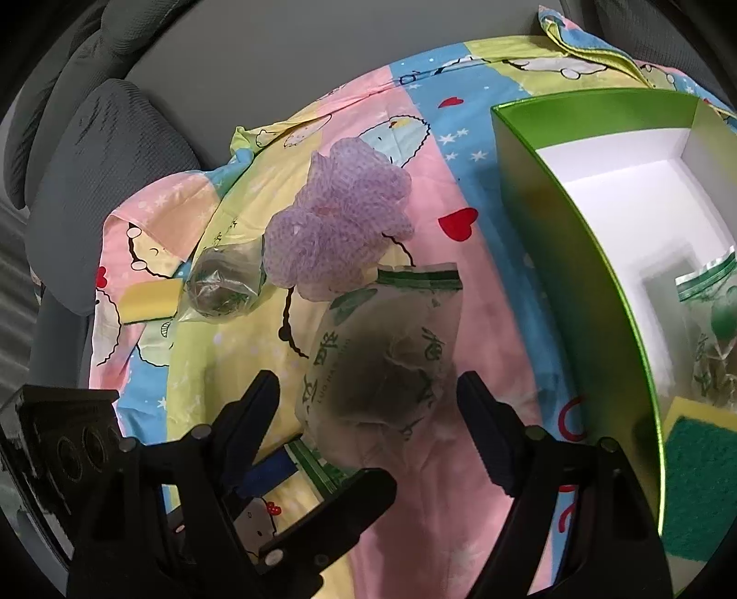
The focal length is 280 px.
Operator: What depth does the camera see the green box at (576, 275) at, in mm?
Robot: ~86 mm
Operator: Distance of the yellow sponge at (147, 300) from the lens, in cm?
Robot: ~28.3 cm
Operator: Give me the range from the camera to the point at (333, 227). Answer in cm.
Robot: ~17.8 cm
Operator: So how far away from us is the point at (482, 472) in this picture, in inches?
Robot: ~4.4 in
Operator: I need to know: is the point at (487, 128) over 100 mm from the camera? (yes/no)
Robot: yes
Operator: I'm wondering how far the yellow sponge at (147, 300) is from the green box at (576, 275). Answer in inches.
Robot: ~16.4 in
